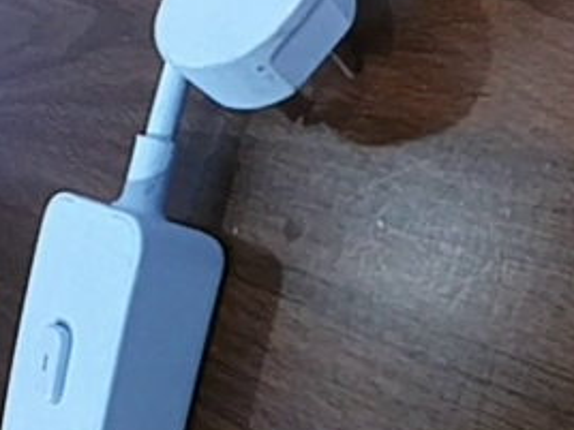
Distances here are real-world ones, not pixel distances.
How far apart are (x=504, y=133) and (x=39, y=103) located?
0.173 meters

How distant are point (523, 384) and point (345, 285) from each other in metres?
0.042

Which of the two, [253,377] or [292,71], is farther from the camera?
[253,377]

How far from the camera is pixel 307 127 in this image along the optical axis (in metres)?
0.158

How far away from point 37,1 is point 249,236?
159 mm

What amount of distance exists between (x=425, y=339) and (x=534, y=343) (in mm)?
22

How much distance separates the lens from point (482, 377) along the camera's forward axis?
12.1 centimetres

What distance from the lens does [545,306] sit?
0.116m

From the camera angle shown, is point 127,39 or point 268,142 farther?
point 127,39

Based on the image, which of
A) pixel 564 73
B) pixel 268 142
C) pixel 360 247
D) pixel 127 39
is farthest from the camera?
pixel 127 39

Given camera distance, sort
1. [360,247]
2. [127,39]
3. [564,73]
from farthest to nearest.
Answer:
[127,39], [360,247], [564,73]

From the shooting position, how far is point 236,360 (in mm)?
160

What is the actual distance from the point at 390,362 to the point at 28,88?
180mm

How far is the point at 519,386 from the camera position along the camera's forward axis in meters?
0.116

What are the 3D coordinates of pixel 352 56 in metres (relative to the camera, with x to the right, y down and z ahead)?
(0.014, -0.034, 0.153)

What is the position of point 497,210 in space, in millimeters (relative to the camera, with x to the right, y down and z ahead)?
(37, -1, 125)

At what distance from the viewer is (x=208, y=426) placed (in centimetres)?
16.2

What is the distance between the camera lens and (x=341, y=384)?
140 mm

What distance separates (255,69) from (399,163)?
0.035 meters

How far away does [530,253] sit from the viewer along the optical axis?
11.9 centimetres

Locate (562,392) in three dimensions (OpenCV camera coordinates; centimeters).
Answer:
(4.5, 2.9, 11.1)

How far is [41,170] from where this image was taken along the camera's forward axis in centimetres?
23.4

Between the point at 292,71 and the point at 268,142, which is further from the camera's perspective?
the point at 268,142
